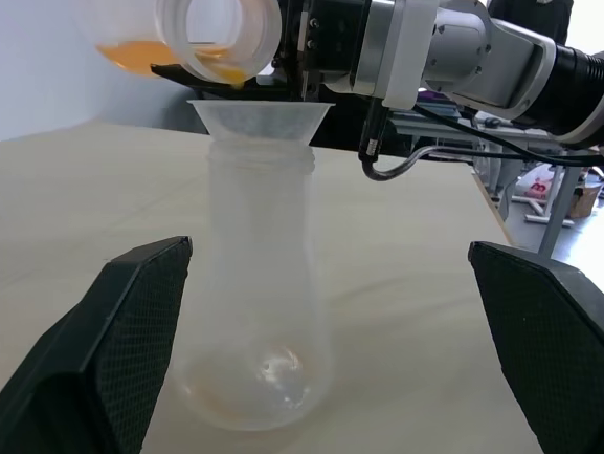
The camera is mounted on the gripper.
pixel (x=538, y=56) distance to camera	23.8 centimetres
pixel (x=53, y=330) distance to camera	6.2 centimetres
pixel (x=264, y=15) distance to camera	18.5 centimetres
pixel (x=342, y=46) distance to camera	19.2 centimetres
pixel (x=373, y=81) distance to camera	20.0 centimetres
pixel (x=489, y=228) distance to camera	47.9 centimetres
